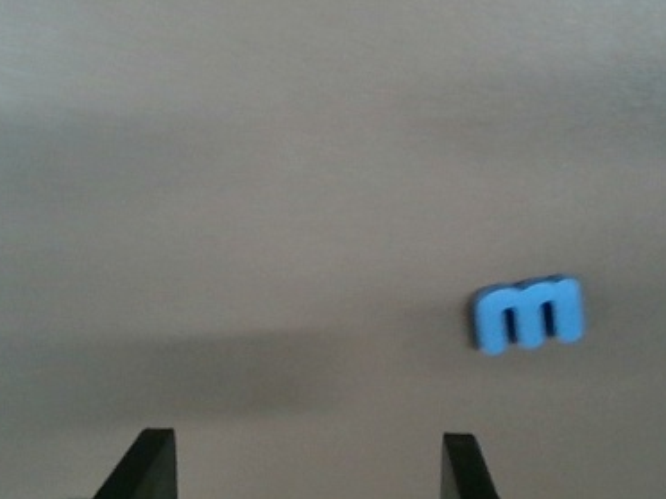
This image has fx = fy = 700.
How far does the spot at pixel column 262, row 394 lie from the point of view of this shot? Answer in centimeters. It's 26.2 cm away.
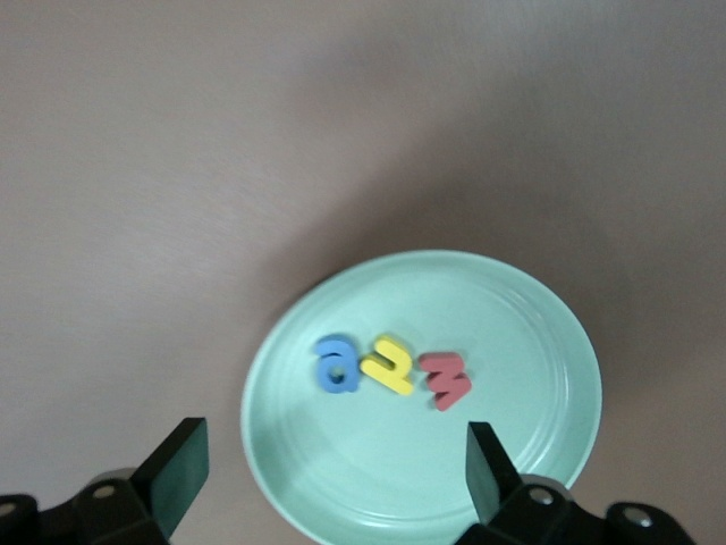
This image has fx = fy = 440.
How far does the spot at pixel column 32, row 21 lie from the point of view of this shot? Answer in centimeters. It's 20.3 cm away.
